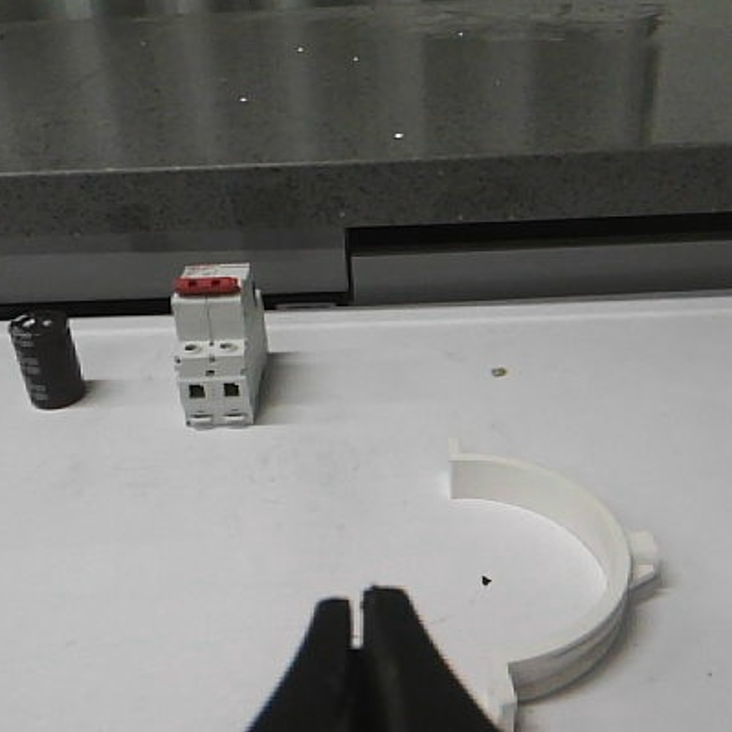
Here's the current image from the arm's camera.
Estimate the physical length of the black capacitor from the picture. Approx. 2.0 inches.
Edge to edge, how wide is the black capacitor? Approx. 1.1 inches.
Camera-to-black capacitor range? Approx. 18.4 inches.
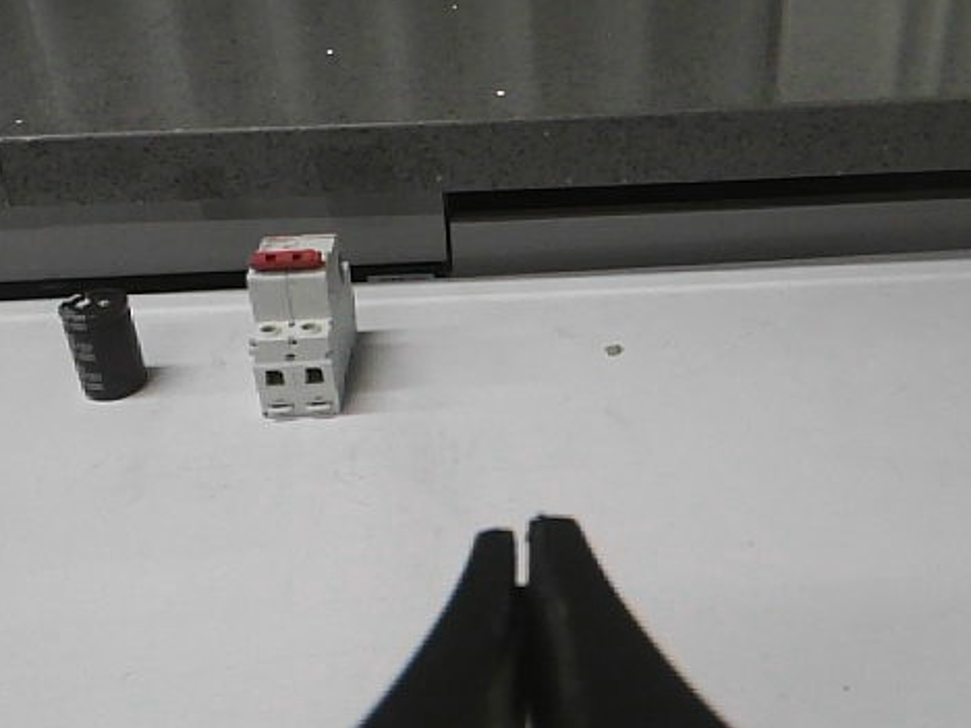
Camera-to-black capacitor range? Approx. 18.3 inches.
